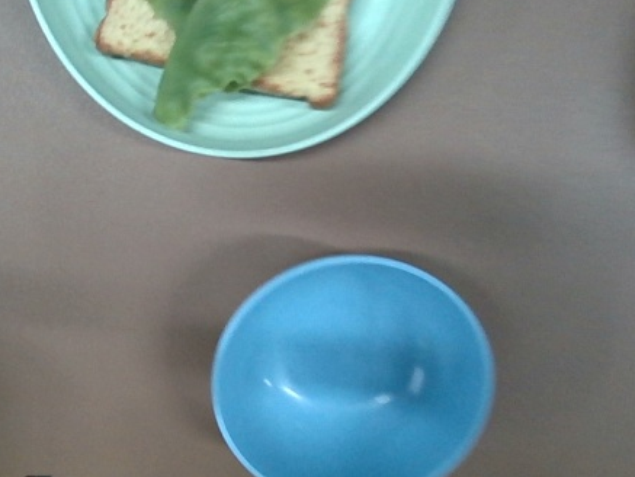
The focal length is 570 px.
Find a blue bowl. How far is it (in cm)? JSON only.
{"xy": [353, 365], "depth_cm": 32.6}
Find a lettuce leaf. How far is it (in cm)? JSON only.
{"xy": [233, 0], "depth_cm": 23.6}
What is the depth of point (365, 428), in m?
0.323
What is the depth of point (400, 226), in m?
0.305
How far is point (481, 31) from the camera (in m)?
0.274
